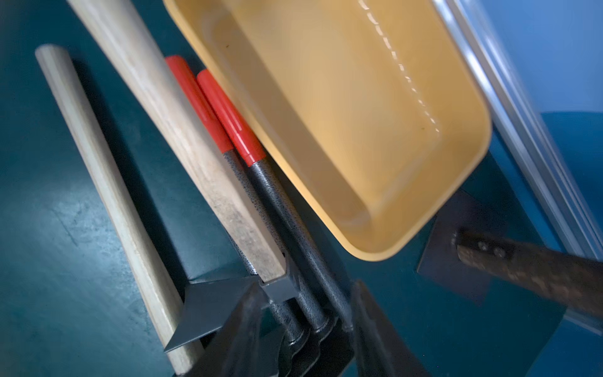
> In this image, which way should the gripper move vertically to get closer to the round wooden handle at (98, 156)? Answer up or down.
Up
> The storage box at (358, 113) is fixed in place; which horizontal direction should the round wooden handle at (98, 156) be shifted to reach it?
Right
